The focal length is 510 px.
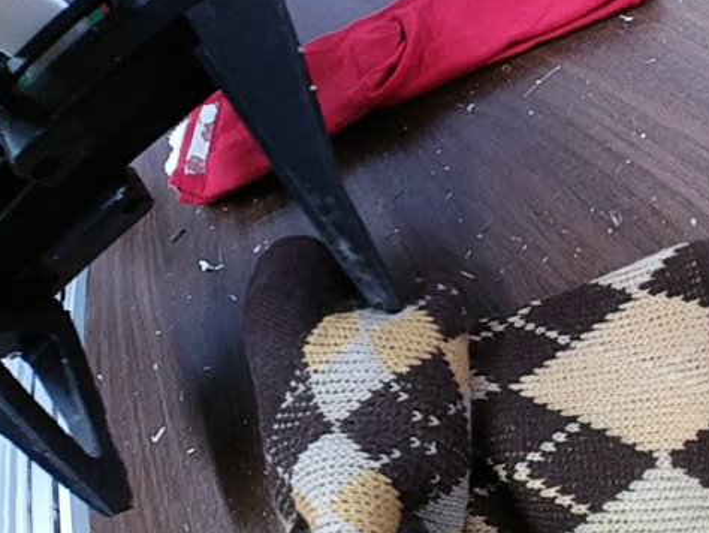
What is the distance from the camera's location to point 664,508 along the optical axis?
7.1 cm

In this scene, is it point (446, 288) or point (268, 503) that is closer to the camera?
point (446, 288)

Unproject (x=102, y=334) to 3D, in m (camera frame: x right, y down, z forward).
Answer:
(-0.127, 0.034, 0.234)

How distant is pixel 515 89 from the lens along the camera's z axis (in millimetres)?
164

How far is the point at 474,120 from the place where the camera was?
0.167 meters

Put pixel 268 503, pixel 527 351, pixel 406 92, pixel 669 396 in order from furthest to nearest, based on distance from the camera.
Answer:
pixel 406 92 → pixel 268 503 → pixel 527 351 → pixel 669 396

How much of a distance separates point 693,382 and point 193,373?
161 mm

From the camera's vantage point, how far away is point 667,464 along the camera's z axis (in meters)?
0.075

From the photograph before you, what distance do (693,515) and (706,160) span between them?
9.2 cm

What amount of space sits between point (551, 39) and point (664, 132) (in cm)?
6.5

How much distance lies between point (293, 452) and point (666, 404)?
0.071 m

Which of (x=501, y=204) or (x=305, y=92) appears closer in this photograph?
(x=305, y=92)

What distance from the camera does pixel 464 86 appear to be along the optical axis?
17.9 cm

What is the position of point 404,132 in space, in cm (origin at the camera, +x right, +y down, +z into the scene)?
(1.9, -5.0, 18.4)

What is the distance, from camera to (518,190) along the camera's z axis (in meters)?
0.143

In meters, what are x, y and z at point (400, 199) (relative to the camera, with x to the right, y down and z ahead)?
(0.015, -0.022, 0.168)

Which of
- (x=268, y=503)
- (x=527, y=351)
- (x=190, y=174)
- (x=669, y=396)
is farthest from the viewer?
(x=190, y=174)

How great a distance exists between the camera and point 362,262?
10.5cm

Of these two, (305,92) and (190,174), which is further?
(190,174)

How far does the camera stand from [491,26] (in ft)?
0.575

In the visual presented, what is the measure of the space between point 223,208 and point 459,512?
174 millimetres

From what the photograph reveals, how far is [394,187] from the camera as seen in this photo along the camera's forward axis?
0.172m

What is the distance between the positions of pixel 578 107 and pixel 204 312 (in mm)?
156
